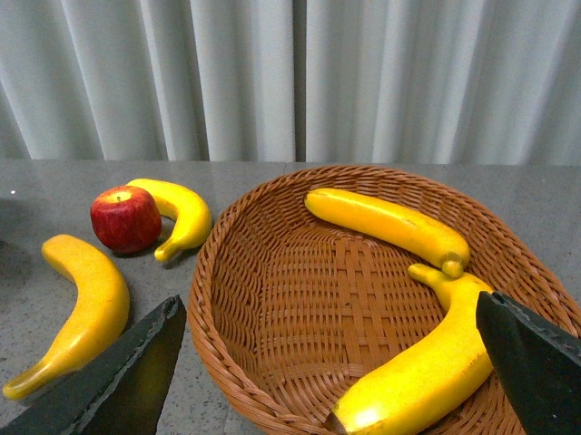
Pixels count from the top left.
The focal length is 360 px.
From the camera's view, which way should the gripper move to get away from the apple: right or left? right
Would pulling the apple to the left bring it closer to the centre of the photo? no
